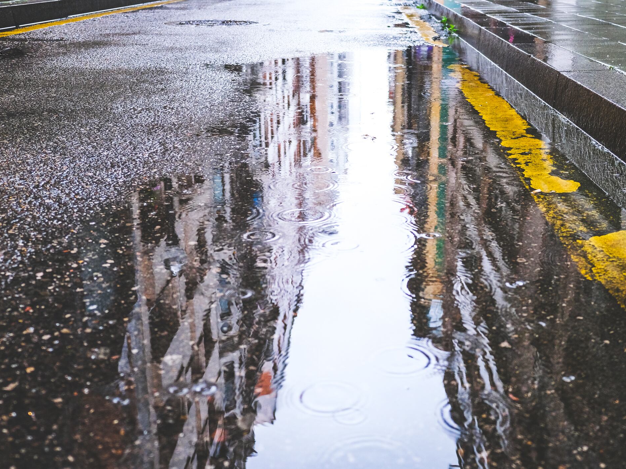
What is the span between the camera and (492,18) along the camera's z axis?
8.68 meters

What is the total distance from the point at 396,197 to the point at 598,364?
1.44 meters

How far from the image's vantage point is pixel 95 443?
5.28 feet

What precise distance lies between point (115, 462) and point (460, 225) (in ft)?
5.53

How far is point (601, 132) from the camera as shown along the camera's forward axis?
3.73 m

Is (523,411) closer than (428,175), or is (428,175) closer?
(523,411)

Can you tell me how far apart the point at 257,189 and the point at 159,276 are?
3.20 feet

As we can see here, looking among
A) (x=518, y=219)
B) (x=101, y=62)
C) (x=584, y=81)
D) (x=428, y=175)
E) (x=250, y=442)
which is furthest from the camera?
(x=101, y=62)

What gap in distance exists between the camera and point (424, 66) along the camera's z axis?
6.94 m

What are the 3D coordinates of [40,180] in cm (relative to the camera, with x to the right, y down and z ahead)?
(-124, -24, 345)

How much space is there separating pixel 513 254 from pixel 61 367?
4.89ft

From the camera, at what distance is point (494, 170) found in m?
3.59

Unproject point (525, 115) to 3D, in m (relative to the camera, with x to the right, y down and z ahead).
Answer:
(1.36, -0.76, 4.84)

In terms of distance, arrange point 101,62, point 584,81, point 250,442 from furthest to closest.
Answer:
point 101,62
point 584,81
point 250,442

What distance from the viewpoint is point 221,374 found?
6.04ft

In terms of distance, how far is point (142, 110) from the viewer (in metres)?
4.96

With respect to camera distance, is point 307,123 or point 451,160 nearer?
point 451,160

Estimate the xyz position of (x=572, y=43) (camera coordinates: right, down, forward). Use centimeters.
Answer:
(216, -160, 629)

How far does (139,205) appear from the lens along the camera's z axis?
311 centimetres

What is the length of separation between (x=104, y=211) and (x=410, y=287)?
1366mm

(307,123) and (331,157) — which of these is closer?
(331,157)

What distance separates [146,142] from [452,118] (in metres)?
1.88

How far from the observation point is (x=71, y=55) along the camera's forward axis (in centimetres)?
748
